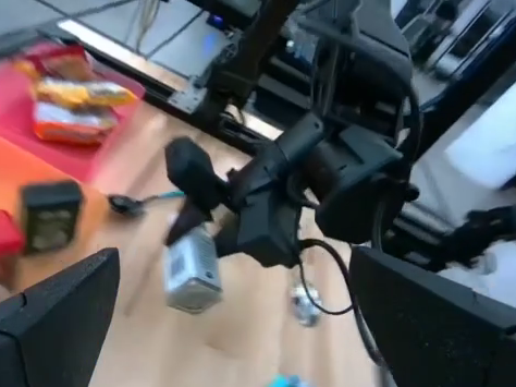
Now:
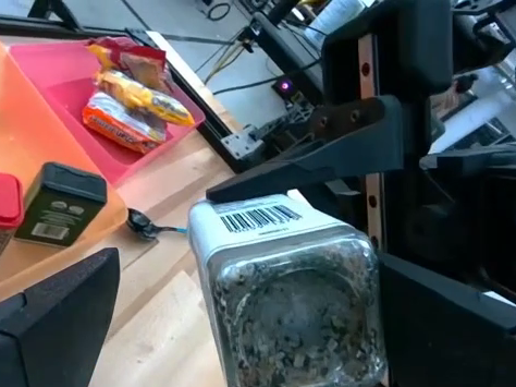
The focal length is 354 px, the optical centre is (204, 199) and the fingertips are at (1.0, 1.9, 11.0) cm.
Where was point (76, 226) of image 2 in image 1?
[68, 227]
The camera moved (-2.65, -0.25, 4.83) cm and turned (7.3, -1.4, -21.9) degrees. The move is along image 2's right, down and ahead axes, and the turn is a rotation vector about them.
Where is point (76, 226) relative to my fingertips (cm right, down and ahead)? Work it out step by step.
Same point in image 1: (68, 227)
Lens distortion: small
Corrected for the turn = (68, 227) rotated by (-7.3, 1.4, 21.9) degrees = (67, 220)
Parallax in x = 67 - 76 = -9 px, too small to triangulate
Depth ~ 32.7 cm
Right of the camera = (x - centre x) * depth / focal length = (76 - 204) * 32.7 / 354 = -11.8 cm
Down from the camera = (y - centre y) * depth / focal length = (226 - 199) * 32.7 / 354 = 2.5 cm
From the fingertips = (right, down, depth) - fingertips = (-11.8, 2.5, 32.7) - (1.0, 1.9, 11.0) = (-12.8, 0.6, 21.7) cm
Would closing now pinch that exact spot? no
